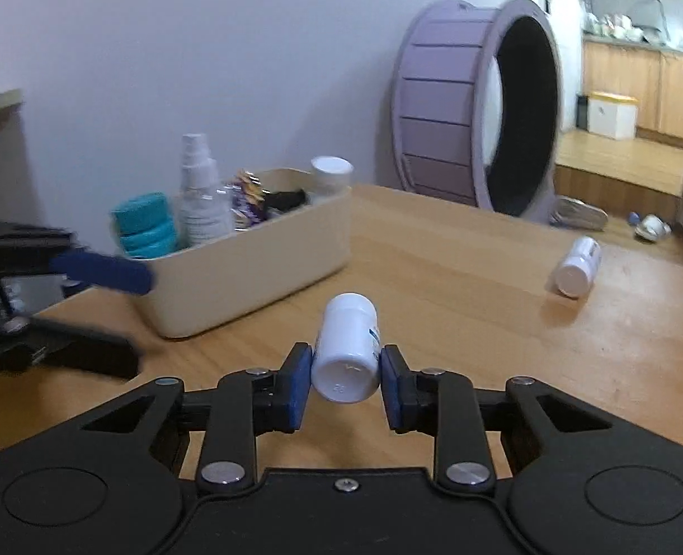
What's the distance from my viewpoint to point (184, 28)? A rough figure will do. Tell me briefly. Depth: 0.77 m.
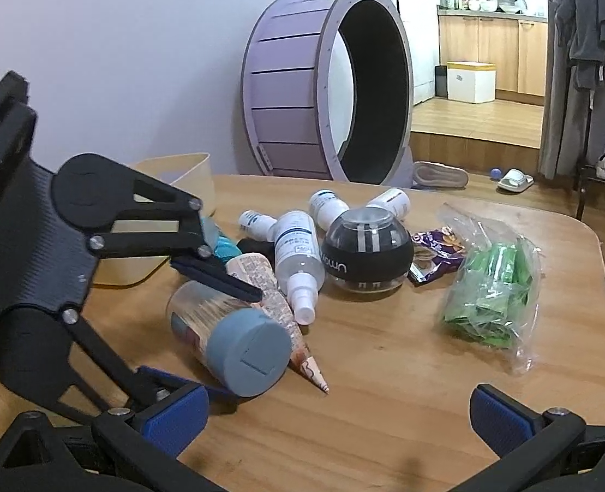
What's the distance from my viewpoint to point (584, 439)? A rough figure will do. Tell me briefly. Depth: 0.07 m.
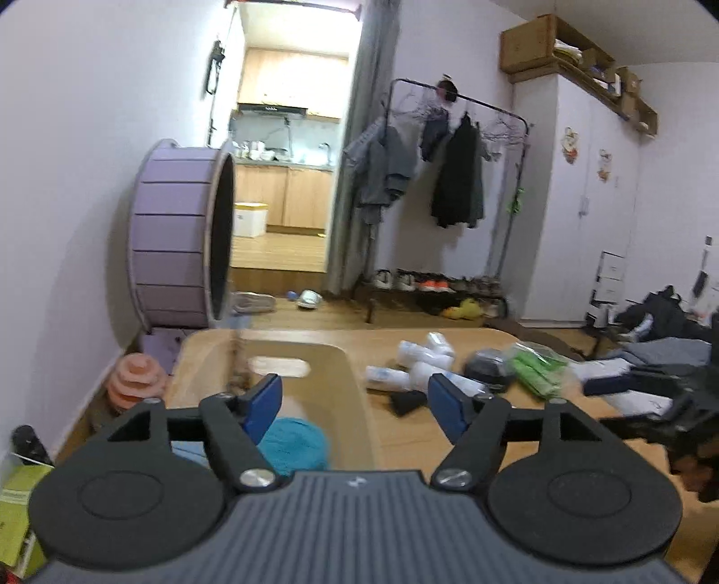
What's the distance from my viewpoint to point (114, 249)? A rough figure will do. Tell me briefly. Depth: 0.97 m.
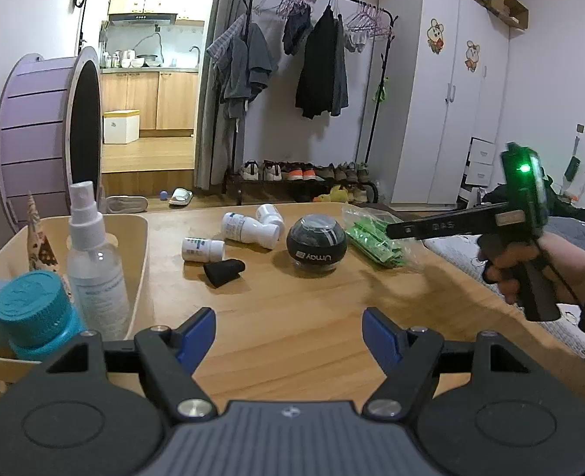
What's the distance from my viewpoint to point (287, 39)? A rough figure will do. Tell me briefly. Depth: 1.76 m.
